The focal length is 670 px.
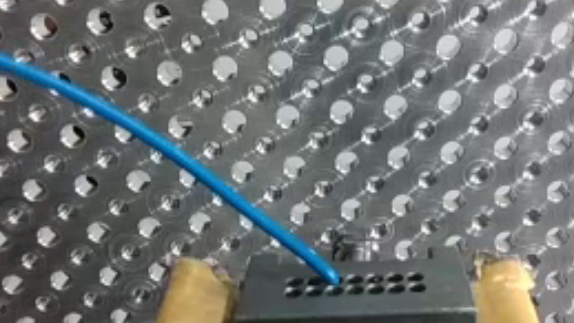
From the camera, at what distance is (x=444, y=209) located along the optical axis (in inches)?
10.17

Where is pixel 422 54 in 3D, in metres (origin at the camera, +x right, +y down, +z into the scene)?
(0.048, -0.039, 0.237)

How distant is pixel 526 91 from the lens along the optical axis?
241 millimetres

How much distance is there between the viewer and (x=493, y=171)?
0.252m

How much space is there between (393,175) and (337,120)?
0.031 meters

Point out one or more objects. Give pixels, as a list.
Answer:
- black connector [357,301]

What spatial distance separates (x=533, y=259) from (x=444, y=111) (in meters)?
0.075

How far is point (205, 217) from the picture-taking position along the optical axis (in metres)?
0.267

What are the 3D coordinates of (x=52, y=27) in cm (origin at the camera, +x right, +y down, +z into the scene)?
(-8.1, -4.6, 24.3)

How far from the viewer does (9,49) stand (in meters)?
0.245

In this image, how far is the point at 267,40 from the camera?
0.239 m

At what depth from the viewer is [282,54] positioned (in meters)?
0.240

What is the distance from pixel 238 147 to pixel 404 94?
6.5 cm

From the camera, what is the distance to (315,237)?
0.871ft
